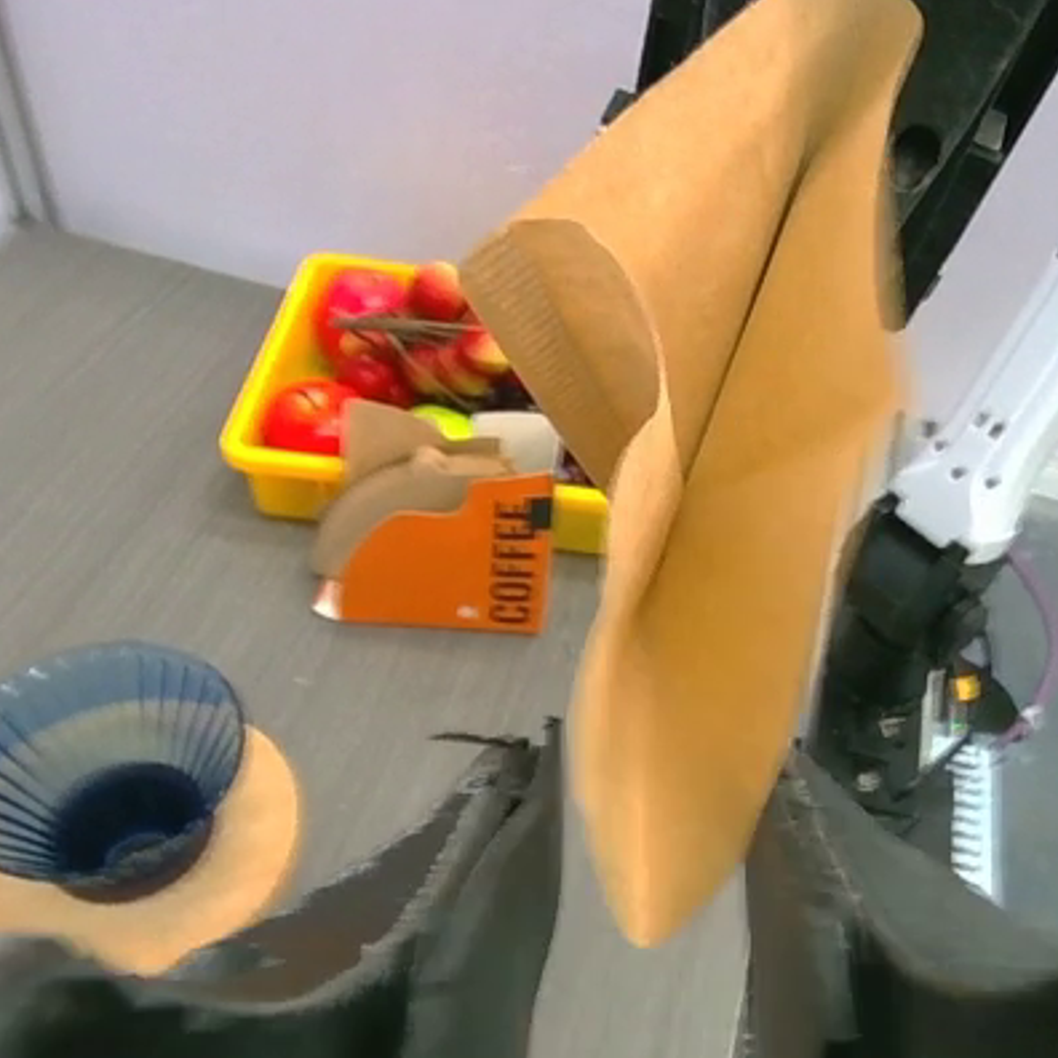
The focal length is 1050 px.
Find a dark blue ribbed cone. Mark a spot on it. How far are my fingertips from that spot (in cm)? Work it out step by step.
Where the fingertips would meet: at (649, 762), depth ~ 14.9 cm
Dark blue ribbed cone: at (86, 773), depth ~ 39.1 cm
Ahead = object depth - fingertip depth = 39.1 - 14.9 = 24.2 cm
Right of the fingertips ~ -21.7 cm
Down from the fingertips ~ 3.4 cm
Distance = sqrt(ahead**2 + right**2 + down**2) = sqrt(24.2**2 + (-21.7)**2 + 3.4**2) = 32.7 cm
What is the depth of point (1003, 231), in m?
0.77
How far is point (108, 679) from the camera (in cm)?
38.1
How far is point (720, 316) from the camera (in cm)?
12.5
